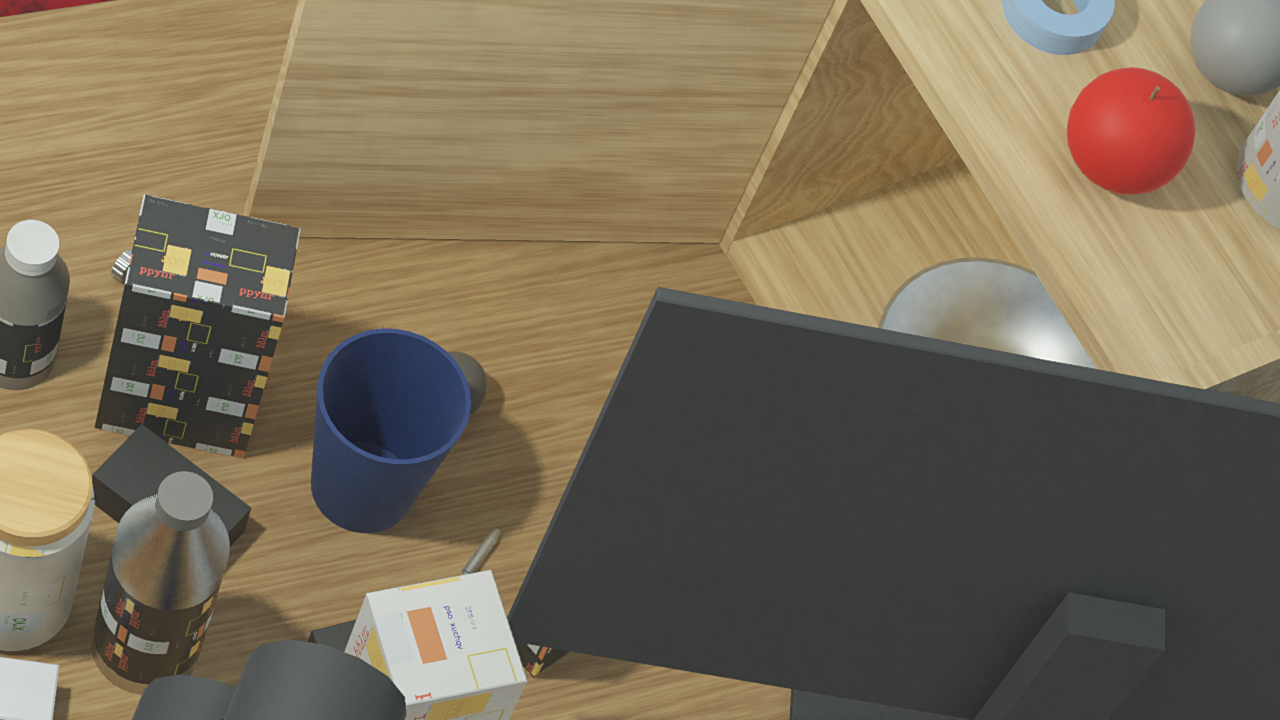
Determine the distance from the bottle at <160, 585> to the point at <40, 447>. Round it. 0.1 meters.
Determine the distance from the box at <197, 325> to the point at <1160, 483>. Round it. 0.6 meters.
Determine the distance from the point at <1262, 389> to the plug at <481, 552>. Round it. 0.5 meters.
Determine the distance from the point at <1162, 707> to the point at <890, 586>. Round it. 0.2 meters.
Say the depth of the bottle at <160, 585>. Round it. 2.0 meters.
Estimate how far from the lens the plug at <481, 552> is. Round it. 2.2 meters.
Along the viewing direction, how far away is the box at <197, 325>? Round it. 2.1 meters.
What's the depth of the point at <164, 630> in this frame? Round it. 2.0 meters.
